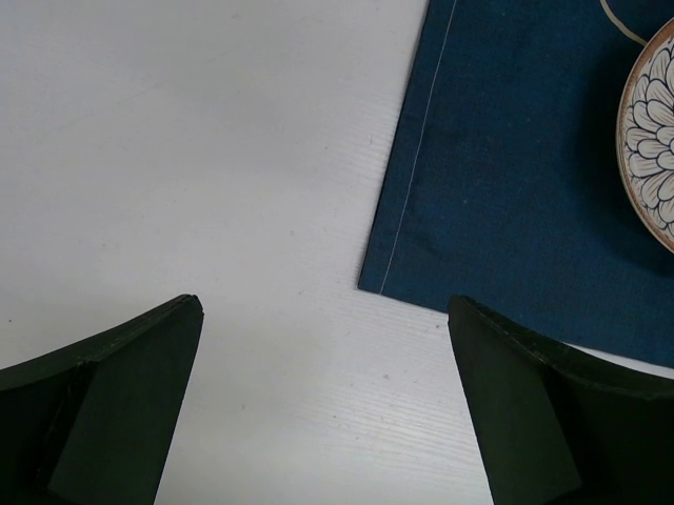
Give me the side offset to the navy cloth placemat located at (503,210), measured from the fingertips. I need it in millimetres. A rough figure will do. right: 135 mm
What's the z-distance of the navy cloth placemat from the camera (millimetres)? A rough figure will do. 321 mm
